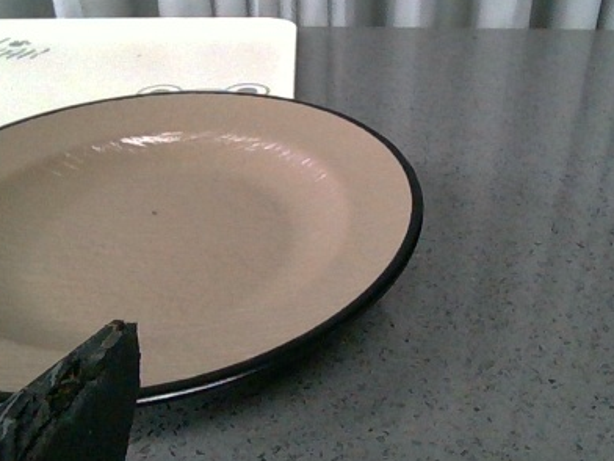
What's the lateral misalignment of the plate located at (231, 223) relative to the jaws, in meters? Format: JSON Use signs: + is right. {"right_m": -0.055}
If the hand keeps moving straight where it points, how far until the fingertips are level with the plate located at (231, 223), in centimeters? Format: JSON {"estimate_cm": 18.0}
